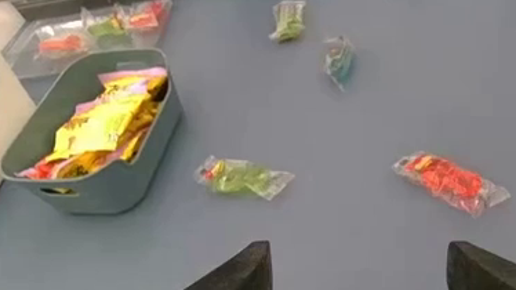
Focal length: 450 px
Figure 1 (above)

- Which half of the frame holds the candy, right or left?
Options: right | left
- right
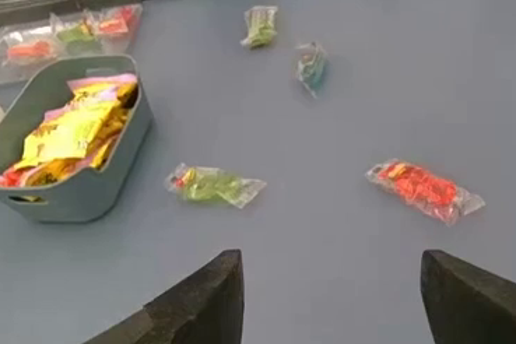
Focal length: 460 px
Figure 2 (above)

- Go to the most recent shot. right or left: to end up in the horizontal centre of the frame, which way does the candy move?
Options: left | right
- left
